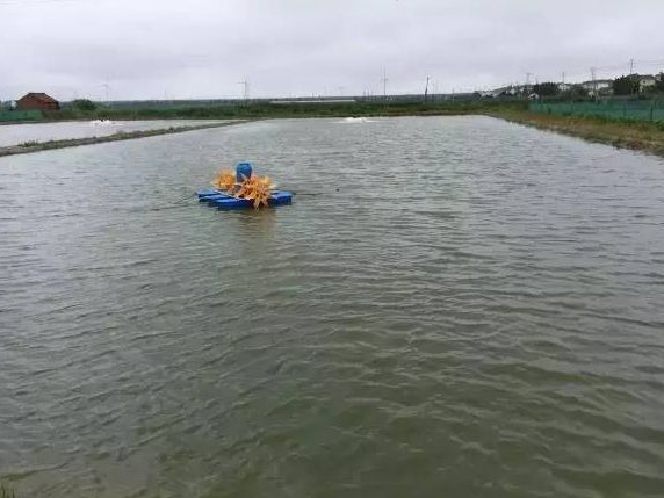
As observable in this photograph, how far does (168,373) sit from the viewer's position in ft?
19.4

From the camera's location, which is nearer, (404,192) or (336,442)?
(336,442)

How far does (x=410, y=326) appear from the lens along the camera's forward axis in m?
6.81

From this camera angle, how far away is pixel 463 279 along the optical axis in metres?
8.47

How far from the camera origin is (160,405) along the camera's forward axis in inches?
208

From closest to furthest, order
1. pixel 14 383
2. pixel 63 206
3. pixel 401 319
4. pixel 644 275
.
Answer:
1. pixel 14 383
2. pixel 401 319
3. pixel 644 275
4. pixel 63 206

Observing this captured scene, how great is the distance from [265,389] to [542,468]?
2405 millimetres

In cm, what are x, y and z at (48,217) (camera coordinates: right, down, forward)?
(-694, -77, 1497)

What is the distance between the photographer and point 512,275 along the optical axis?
28.0 feet

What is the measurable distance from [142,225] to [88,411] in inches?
345

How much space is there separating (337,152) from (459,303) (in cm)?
2474

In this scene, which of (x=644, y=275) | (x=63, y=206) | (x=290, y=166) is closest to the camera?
(x=644, y=275)

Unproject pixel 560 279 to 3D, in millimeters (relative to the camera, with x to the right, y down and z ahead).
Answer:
(3062, 405, 8345)

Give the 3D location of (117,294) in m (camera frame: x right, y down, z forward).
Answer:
(-2.96, 0.62, 8.46)

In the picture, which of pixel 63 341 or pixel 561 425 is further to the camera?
pixel 63 341

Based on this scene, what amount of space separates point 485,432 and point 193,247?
7.59m

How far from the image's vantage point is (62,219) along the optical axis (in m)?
14.6

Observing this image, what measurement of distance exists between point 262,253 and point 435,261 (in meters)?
3.03

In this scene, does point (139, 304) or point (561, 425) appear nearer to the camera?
point (561, 425)

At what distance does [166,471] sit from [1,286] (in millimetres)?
6133

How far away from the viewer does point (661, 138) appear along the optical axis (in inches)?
1038

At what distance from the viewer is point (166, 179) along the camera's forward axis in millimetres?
22177

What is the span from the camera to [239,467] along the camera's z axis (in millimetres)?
4387
